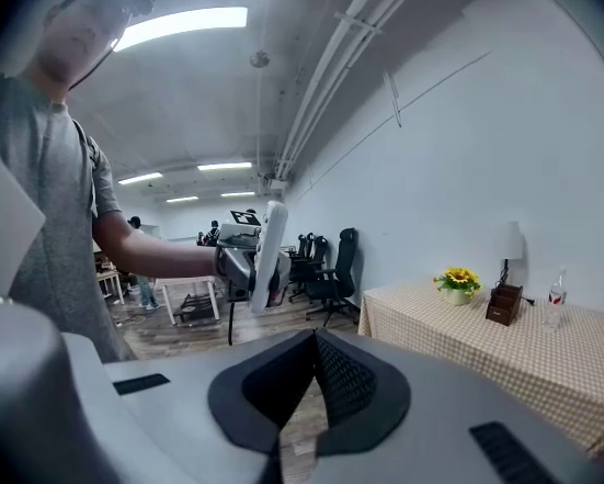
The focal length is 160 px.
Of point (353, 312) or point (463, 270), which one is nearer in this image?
point (463, 270)

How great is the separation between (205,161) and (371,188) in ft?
14.134

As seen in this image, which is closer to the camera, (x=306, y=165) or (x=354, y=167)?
(x=354, y=167)

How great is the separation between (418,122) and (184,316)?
3733mm

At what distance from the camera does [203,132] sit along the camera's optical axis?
2828 millimetres

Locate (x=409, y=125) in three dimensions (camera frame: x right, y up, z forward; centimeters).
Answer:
(85.2, 95.7, 102.9)

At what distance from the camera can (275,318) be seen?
2.160 metres

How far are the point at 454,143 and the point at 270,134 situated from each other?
356.5 cm

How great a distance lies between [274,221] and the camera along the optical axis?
0.172 m

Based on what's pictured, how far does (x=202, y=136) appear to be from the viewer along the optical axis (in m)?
2.949

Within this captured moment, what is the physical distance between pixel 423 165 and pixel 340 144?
1.442 m

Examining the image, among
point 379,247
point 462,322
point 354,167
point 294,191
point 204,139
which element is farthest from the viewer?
point 294,191

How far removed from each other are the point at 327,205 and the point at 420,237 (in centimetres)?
181.2

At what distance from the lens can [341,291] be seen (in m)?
1.945

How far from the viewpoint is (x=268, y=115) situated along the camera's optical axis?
2777 millimetres

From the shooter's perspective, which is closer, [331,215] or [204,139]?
[331,215]

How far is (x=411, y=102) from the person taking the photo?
3.083ft

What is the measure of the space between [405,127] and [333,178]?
4.581 feet

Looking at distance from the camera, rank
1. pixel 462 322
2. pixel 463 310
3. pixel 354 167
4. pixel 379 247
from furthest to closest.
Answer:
pixel 354 167, pixel 379 247, pixel 463 310, pixel 462 322

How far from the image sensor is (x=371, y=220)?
170.0cm

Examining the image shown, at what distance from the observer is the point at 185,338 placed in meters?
1.681

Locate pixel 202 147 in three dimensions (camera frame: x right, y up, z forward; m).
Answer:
(-2.349, 2.188, 3.306)

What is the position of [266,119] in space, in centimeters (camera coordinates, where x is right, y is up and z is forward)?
(-73.1, 243.8, 286.6)
